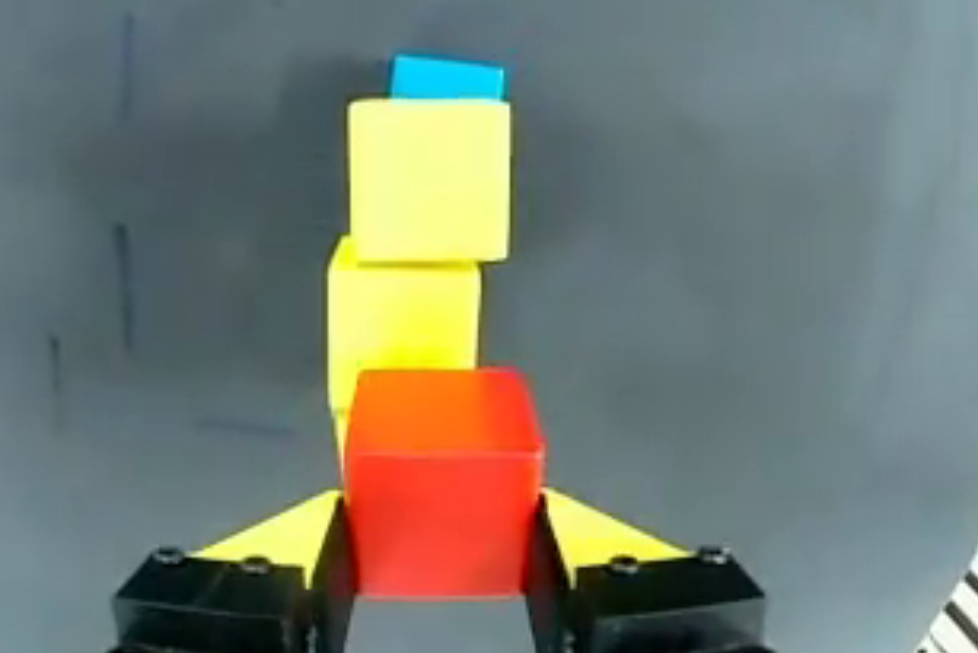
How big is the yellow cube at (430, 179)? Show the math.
True size ≈ 3.1 cm
Endpoints: (430, 100), (430, 262)
Size in pixels = 262 − 100 = 162 px
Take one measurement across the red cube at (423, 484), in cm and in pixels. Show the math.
True size ≈ 3.1 cm
Endpoints: (345, 484), (539, 484)
Size in pixels = 539 − 345 = 194 px
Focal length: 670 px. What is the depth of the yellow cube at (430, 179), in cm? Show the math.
Depth = focal length × true size / size in pixels = 670 × 3.1 / 162 = 12.8 cm
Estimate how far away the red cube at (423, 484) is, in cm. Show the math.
Depth = focal length × true size / size in pixels = 670 × 3.1 / 194 = 10.7 cm
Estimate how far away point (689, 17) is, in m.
0.20
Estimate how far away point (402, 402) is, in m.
0.12
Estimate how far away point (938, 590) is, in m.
0.29
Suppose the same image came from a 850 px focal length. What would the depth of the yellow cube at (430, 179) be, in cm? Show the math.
Depth = focal length × true size / size in pixels = 850 × 3.1 / 162 = 16.3 cm
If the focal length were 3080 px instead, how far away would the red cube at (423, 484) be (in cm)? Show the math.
Depth = focal length × true size / size in pixels = 3080 × 3.1 / 194 = 49.2 cm
